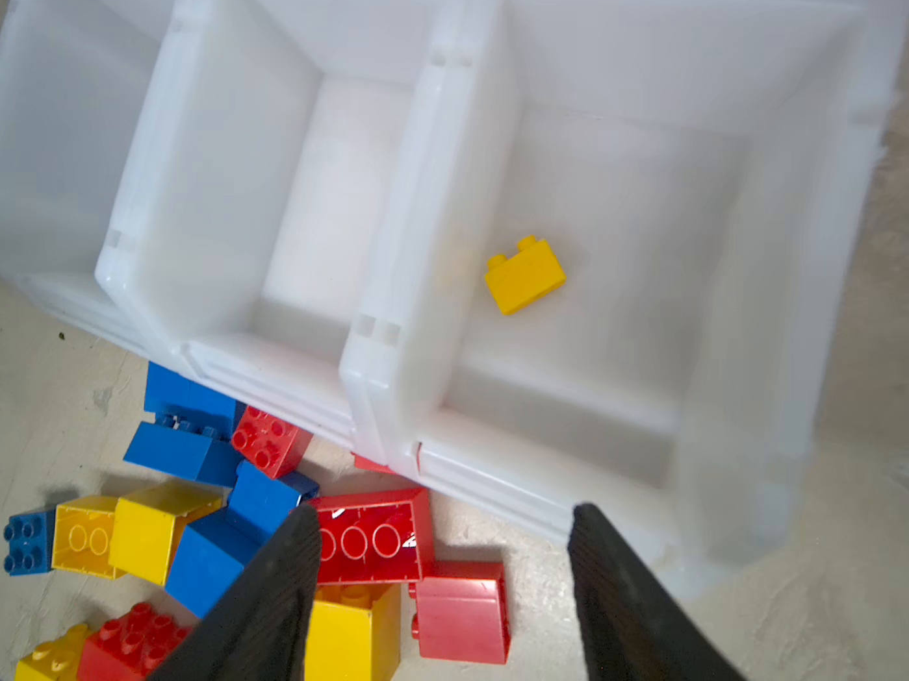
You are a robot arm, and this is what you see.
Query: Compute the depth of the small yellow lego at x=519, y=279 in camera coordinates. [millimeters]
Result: About 194 millimeters.
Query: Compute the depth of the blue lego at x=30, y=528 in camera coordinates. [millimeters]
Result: About 261 millimeters.
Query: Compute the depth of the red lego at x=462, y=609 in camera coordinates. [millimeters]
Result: About 193 millimeters.
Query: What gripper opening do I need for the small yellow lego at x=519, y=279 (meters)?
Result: Approximately 0.020 meters.
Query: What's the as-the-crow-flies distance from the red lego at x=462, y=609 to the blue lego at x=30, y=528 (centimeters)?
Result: It comes to 26.4 centimeters.
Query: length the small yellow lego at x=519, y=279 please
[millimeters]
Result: 32 millimeters, roughly.
